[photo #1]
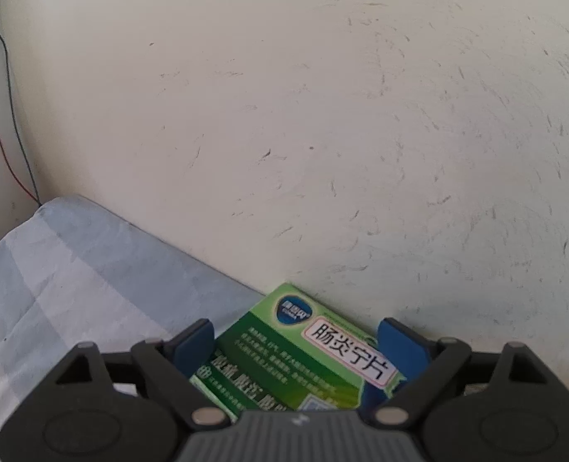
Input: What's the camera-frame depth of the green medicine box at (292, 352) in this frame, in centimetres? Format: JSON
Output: {"estimate_cm": 12.3}
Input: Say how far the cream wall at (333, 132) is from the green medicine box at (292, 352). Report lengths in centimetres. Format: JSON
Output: {"estimate_cm": 9.1}
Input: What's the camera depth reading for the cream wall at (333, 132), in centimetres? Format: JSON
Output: {"estimate_cm": 11.7}
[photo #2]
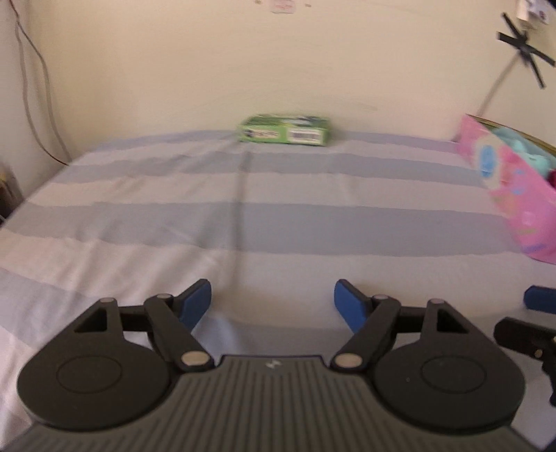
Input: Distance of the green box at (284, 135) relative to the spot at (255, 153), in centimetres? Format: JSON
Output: {"estimate_cm": 5.5}
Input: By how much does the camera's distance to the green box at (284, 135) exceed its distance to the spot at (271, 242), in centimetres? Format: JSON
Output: {"estimate_cm": 15.3}
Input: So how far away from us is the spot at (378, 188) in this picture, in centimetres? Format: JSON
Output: {"estimate_cm": 25.8}
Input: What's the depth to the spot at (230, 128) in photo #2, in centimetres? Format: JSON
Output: {"estimate_cm": 44.0}
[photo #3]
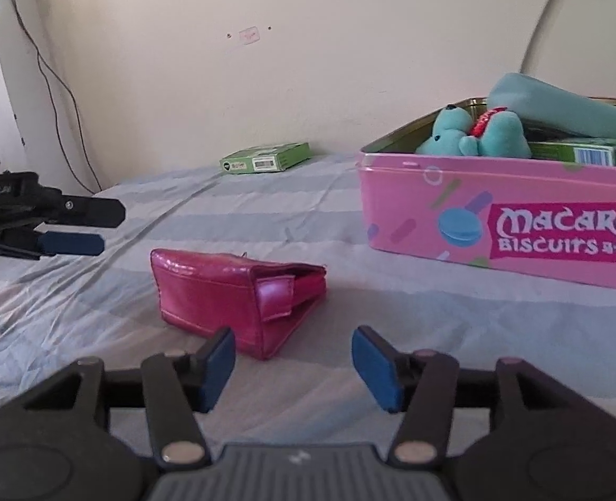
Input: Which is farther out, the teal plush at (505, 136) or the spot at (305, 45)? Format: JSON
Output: {"estimate": "spot at (305, 45)"}
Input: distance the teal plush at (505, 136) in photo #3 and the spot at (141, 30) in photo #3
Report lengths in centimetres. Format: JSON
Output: {"estimate_cm": 69.9}
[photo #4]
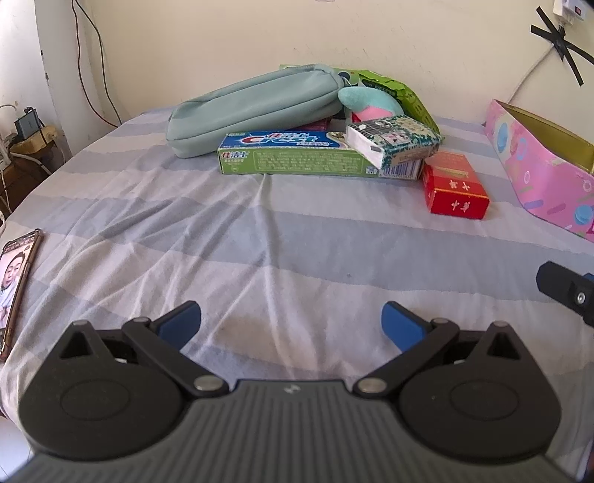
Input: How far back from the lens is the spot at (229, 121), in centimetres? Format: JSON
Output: {"estimate_cm": 28.7}
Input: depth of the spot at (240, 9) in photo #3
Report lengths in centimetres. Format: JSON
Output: {"estimate_cm": 54.9}
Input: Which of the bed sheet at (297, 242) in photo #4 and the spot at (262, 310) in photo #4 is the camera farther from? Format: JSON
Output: {"estimate": "bed sheet at (297, 242) in photo #4"}
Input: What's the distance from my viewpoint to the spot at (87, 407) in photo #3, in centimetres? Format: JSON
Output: {"estimate_cm": 6.3}
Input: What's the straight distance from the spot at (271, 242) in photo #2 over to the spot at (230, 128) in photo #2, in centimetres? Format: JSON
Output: {"estimate_cm": 30.9}
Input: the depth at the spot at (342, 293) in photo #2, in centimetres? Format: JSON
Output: {"estimate_cm": 13.2}
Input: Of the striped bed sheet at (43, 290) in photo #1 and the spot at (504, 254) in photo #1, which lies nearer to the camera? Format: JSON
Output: {"estimate": "spot at (504, 254) in photo #1"}
